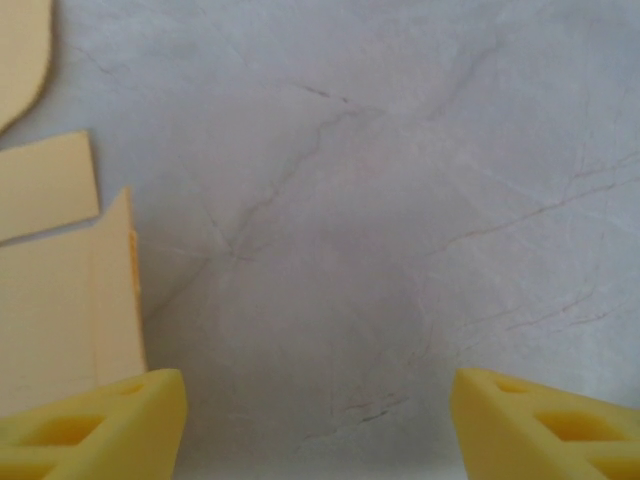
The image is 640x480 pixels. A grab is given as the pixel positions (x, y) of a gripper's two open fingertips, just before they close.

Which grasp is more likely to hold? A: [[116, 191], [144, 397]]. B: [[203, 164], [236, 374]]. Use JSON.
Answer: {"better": "A", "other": "misses"}

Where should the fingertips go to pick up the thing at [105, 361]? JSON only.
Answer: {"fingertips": [[97, 198], [168, 396]]}

